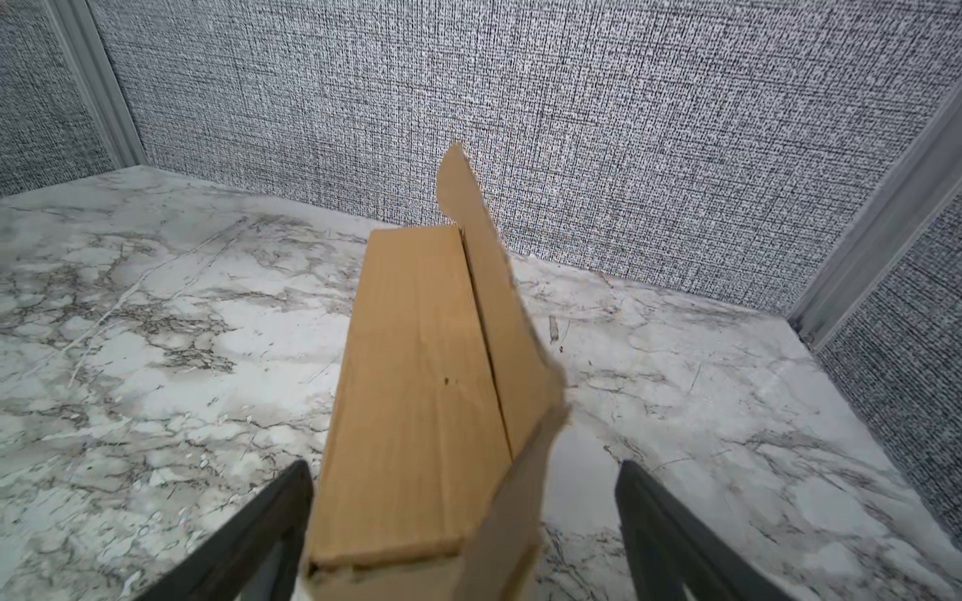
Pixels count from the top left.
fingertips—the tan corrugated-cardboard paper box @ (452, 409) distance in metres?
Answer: Something like 0.019m.
